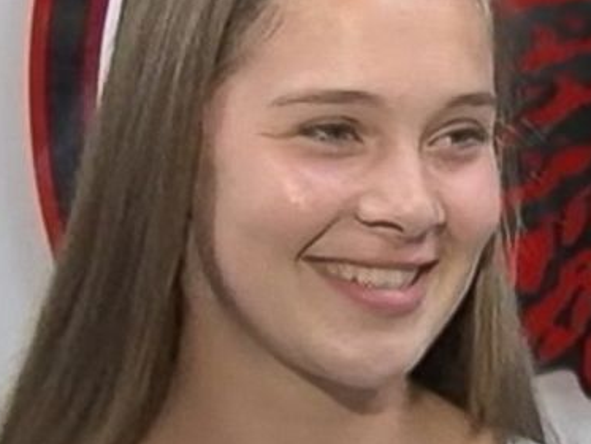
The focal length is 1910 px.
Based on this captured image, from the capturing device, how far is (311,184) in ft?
2.33

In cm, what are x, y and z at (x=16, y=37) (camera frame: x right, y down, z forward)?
(-17, -11, 121)

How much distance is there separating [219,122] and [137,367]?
0.11 meters

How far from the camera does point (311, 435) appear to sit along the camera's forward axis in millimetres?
783

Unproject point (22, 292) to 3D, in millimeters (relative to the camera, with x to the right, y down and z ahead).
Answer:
(-172, 45, 1230)

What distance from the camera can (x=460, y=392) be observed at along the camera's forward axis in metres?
0.83

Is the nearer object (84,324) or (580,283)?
(84,324)

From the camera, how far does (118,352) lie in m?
0.78

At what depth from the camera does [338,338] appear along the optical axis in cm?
73

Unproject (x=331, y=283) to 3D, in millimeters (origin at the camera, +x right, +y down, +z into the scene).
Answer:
(14, 23, 726)

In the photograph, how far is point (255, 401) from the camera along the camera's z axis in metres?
0.78

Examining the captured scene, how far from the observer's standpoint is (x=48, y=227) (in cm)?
121

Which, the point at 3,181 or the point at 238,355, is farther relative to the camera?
the point at 3,181

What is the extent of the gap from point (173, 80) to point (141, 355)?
0.12m

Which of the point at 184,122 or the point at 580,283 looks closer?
the point at 184,122

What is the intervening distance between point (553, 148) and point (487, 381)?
41 cm

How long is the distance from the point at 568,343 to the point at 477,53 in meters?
0.51

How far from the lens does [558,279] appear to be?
3.99ft

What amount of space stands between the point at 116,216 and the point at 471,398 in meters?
0.18

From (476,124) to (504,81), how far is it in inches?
5.7

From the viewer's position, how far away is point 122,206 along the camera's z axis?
0.76 m
